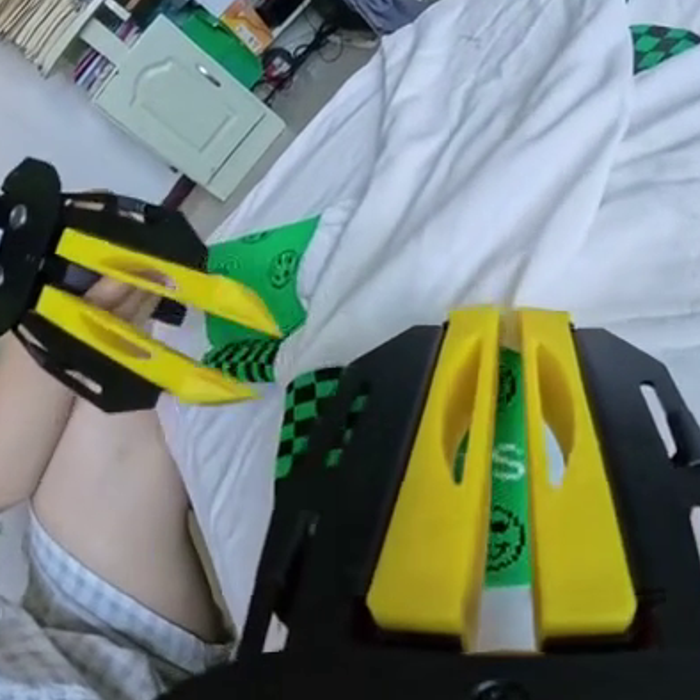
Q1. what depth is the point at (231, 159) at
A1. Roughly 269.9cm.

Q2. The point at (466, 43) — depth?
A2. Roughly 48.3cm.

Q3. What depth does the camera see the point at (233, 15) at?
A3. Roughly 253.5cm.

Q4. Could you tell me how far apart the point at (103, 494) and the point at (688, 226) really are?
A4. Roughly 76.7cm.

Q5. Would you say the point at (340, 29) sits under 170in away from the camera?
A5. Yes.

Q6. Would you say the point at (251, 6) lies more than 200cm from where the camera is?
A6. Yes.

